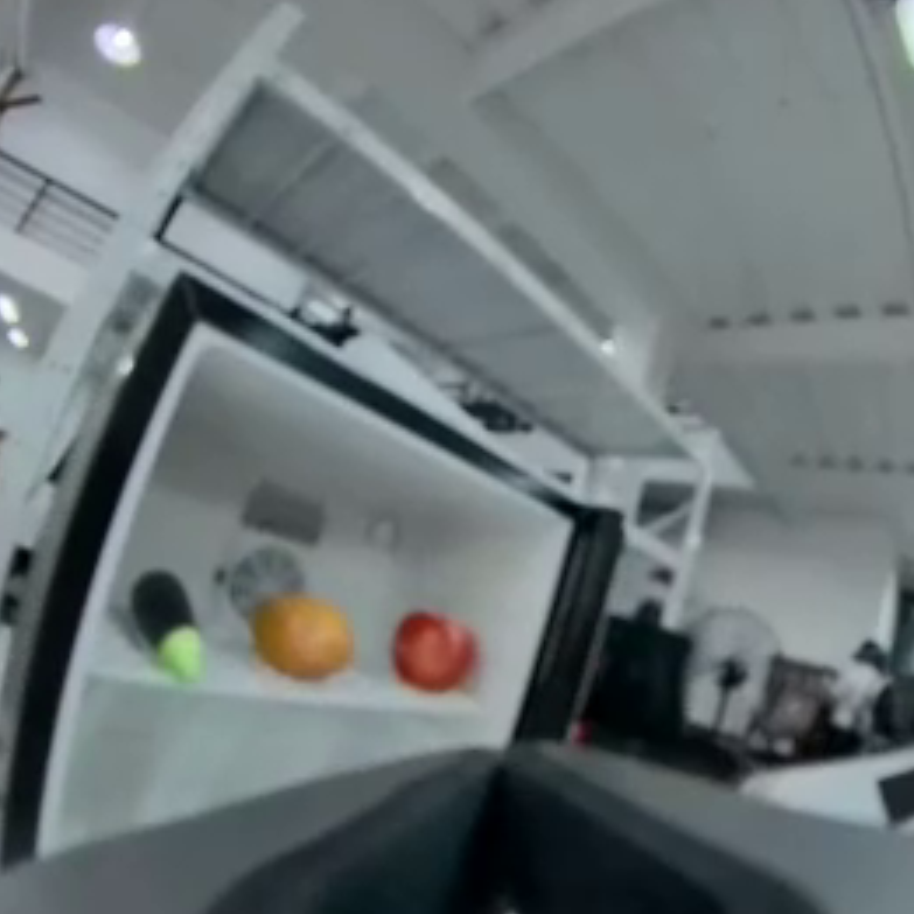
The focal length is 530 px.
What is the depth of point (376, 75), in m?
1.519
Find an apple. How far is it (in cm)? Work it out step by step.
Position in the image: (435, 653)
Edge pixels: (393, 642), (475, 662)
Span in pixels = sqrt((475 - 393)^2 + (662 - 642)^2) = 84 px
Actual span: about 7.6 cm
Distance = focal length * actual span / span in pixels = 530 * 7.6 / 84 = 48.0 cm
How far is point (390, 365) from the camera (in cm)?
542.7
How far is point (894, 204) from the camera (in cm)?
157.6
